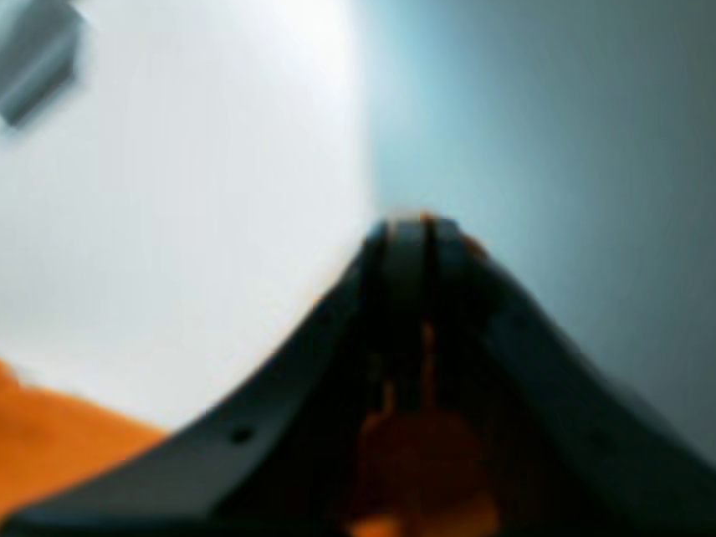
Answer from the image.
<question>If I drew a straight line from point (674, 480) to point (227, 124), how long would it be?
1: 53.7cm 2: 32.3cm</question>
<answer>2</answer>
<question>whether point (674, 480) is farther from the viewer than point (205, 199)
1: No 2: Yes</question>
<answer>1</answer>
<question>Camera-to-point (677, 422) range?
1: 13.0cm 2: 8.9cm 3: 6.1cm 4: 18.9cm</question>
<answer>1</answer>
